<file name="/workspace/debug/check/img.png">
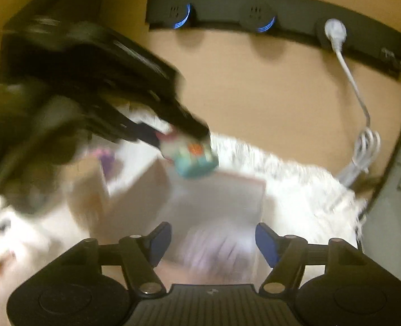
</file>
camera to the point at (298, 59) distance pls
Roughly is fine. 285 mm.
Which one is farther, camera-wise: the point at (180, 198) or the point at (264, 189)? The point at (180, 198).
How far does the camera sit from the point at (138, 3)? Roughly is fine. 349 mm.
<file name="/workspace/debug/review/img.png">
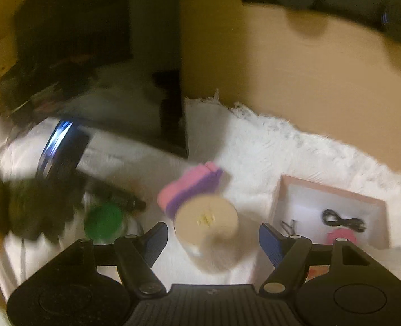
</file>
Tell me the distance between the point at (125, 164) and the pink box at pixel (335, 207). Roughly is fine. 396 mm.
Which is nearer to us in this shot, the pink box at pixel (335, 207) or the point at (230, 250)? The point at (230, 250).
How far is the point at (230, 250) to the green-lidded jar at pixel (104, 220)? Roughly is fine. 176 mm.
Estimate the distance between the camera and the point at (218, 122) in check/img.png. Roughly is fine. 399 mm.
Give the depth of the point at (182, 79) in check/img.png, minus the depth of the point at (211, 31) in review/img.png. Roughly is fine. 85 mm.
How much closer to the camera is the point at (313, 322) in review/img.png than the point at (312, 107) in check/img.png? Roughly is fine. 271 mm.
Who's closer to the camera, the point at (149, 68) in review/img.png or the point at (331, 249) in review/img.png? The point at (331, 249) in review/img.png.
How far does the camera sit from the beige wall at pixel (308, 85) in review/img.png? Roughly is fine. 285 mm.
